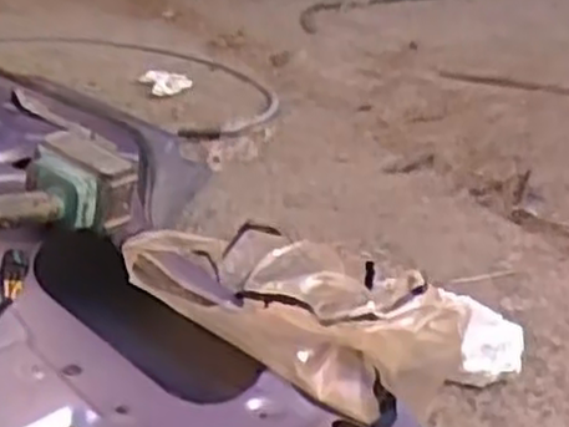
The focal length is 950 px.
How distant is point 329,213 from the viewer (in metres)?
1.337

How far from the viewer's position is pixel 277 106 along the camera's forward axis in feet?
5.598

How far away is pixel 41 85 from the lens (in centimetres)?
140.1

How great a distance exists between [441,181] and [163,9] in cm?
114.2

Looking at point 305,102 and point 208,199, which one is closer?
point 208,199

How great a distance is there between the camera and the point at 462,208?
1.380 metres

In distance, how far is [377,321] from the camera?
2.719 feet

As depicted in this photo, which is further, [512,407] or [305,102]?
[305,102]

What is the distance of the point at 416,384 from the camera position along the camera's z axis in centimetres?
95.5

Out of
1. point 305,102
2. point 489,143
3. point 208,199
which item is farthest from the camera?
point 305,102

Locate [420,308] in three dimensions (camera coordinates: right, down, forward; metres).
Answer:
(0.121, 0.085, 0.857)

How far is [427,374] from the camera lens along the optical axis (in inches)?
38.46

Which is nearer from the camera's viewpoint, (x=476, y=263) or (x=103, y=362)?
(x=103, y=362)

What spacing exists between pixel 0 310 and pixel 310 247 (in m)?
0.345

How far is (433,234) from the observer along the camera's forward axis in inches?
51.66

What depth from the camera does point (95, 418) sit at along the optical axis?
71.2 centimetres

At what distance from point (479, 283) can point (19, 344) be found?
24.76 inches

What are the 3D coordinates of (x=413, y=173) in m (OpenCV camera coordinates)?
(0.201, -0.062, 1.493)

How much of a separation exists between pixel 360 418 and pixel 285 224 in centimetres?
57.5

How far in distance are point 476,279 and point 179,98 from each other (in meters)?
0.799

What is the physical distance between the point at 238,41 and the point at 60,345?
1387mm

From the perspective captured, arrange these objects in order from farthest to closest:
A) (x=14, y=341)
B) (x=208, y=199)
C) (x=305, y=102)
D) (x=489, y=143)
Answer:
1. (x=305, y=102)
2. (x=489, y=143)
3. (x=208, y=199)
4. (x=14, y=341)

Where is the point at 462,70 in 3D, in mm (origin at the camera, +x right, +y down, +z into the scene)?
(344, -277, 1864)
